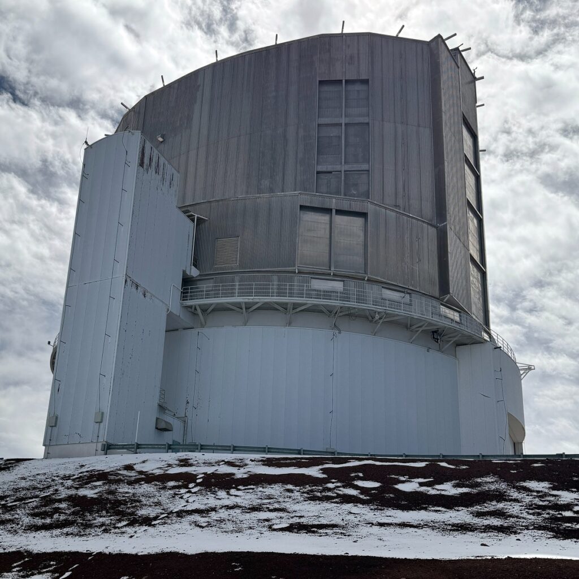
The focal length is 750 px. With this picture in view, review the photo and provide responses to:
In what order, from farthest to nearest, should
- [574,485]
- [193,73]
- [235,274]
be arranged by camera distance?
[193,73] → [235,274] → [574,485]

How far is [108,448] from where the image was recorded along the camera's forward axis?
30297mm

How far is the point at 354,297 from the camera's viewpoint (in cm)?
3872

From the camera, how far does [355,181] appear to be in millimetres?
43844

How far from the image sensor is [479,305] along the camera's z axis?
1858 inches

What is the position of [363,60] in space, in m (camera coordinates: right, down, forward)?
(4.58, -14.09, 46.34)

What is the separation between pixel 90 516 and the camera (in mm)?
19531

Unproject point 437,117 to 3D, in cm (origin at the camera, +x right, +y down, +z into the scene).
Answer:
(897, -1045, 4566)

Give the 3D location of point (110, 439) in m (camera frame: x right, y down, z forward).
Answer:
(-7.32, 6.12, 30.77)

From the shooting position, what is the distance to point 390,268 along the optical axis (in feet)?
134

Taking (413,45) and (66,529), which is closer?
(66,529)

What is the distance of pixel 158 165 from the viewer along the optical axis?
37938 mm

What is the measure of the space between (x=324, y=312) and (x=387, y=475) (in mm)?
16677

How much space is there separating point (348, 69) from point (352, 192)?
8.27 metres

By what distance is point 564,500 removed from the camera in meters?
19.4

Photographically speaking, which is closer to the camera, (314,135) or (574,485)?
(574,485)

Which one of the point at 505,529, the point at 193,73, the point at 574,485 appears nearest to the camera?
the point at 505,529

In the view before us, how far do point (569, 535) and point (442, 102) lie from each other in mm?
34256

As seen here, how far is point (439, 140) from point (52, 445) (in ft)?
91.8

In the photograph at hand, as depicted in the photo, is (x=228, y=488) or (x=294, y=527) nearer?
(x=294, y=527)

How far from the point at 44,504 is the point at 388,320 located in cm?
2256

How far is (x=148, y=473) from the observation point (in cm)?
2439

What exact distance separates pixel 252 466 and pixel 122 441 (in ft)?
28.8
